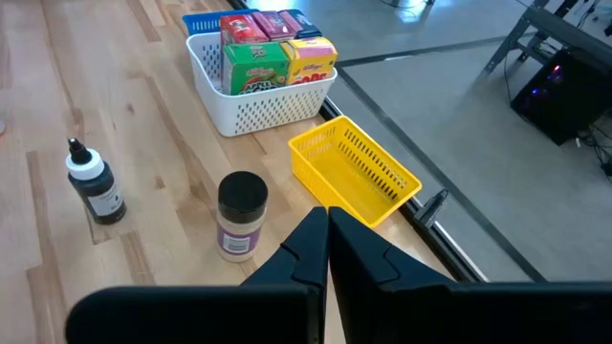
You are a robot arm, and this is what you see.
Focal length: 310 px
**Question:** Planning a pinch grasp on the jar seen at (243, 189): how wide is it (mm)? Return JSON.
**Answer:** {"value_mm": 43}

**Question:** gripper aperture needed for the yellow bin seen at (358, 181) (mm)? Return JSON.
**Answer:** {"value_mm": 114}

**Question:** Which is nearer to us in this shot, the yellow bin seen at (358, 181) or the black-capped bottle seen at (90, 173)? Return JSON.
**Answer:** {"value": "black-capped bottle"}

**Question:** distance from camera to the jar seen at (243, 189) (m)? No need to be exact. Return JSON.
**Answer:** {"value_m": 0.28}

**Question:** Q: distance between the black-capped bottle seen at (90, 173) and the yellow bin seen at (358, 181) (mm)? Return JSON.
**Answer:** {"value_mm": 323}

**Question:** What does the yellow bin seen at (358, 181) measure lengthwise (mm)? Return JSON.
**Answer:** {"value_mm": 160}

